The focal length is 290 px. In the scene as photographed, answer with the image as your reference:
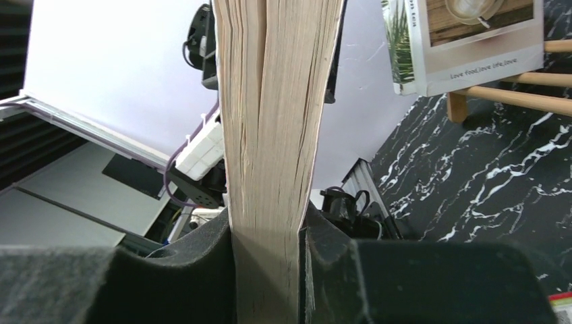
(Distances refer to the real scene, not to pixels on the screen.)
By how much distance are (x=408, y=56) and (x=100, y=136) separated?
80.6cm

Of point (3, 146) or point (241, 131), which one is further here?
point (3, 146)

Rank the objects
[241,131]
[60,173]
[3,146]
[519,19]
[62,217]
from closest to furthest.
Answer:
[241,131]
[519,19]
[3,146]
[62,217]
[60,173]

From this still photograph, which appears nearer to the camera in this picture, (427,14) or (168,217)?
(427,14)

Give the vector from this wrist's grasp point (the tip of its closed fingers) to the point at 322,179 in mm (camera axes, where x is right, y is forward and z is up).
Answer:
(119, 755, -28)

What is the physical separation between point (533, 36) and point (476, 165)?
0.189 meters

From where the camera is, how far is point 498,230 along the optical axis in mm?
376

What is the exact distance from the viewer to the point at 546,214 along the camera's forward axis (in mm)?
333

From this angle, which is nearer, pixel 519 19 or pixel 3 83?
pixel 519 19

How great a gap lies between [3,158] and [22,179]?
40.4 centimetres

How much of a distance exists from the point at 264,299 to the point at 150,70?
0.786m

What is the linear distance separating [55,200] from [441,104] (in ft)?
13.449

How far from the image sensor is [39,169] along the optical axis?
11.375ft

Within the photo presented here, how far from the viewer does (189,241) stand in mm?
83

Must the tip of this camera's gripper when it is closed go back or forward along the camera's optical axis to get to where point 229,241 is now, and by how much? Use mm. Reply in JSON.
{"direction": "back", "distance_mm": 51}

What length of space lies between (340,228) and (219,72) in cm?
48.5

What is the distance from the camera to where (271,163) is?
91mm

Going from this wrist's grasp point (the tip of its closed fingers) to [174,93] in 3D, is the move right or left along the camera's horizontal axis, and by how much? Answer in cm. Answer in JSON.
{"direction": "left", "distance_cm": 29.0}

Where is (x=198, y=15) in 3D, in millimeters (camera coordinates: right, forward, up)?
(-95, 312, 161)

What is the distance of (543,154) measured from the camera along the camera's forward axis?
0.368m

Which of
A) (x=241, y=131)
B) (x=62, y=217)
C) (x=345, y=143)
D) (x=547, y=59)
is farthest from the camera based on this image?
(x=62, y=217)

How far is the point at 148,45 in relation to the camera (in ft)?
2.363

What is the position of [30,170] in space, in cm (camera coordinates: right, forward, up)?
(-300.9, 339.7, -6.3)

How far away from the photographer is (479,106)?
51.1 centimetres

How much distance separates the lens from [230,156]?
91mm

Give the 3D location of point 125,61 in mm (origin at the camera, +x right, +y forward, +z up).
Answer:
(-411, 741, 266)

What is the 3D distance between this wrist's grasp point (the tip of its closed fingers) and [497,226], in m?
0.372
